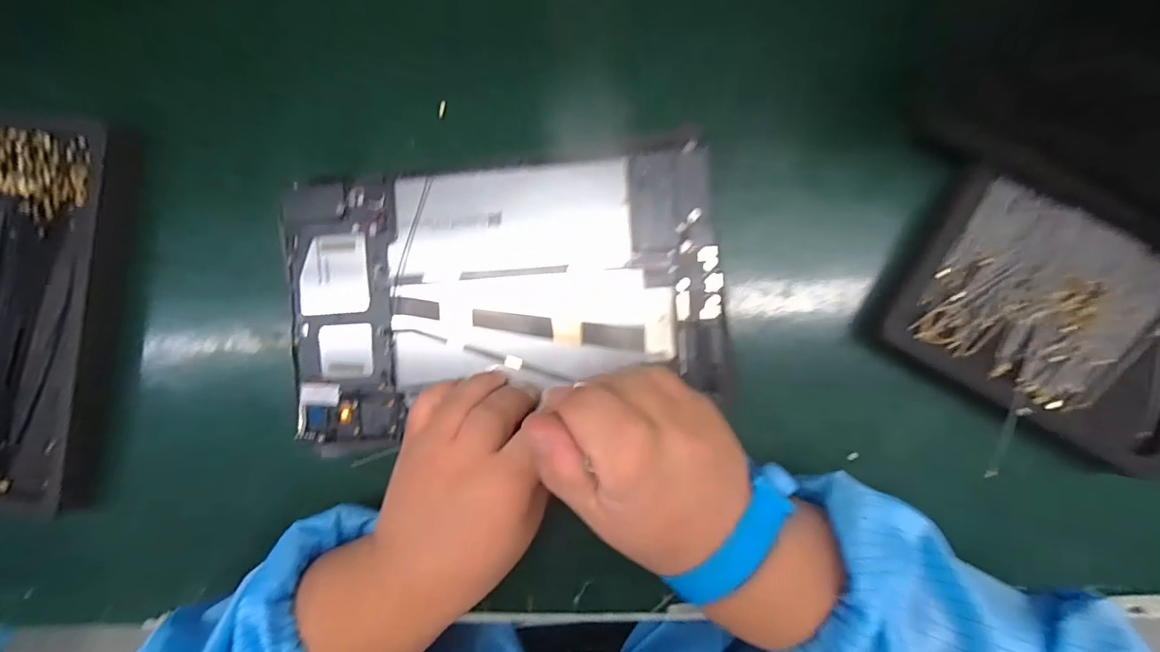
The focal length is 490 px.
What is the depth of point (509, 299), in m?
0.260
